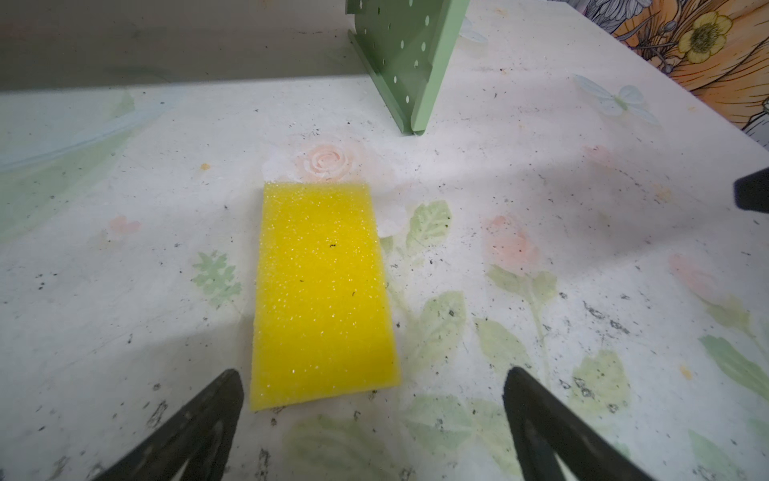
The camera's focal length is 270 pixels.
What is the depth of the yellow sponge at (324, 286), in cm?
13.8
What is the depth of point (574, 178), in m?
0.257
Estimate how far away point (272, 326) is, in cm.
12.8
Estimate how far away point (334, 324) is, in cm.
13.3
